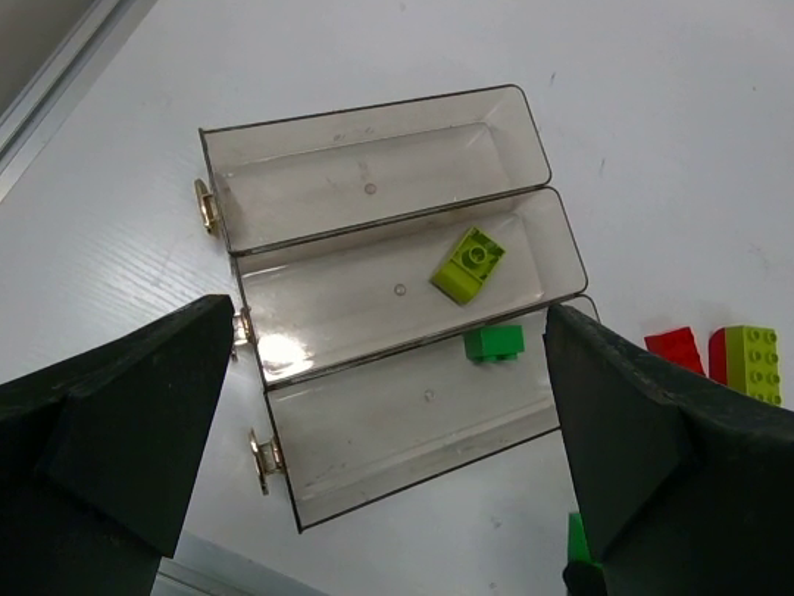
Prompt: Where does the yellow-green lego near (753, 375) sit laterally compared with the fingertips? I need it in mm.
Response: 270 millimetres to the right

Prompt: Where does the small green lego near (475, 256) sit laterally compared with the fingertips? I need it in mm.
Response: 54 millimetres to the right

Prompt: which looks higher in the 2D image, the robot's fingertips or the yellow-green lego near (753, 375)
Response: The robot's fingertips

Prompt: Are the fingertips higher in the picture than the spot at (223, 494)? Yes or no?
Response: Yes

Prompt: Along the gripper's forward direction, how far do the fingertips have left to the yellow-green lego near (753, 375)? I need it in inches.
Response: 4.9 inches

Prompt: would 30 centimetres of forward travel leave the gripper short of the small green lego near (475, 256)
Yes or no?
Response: No

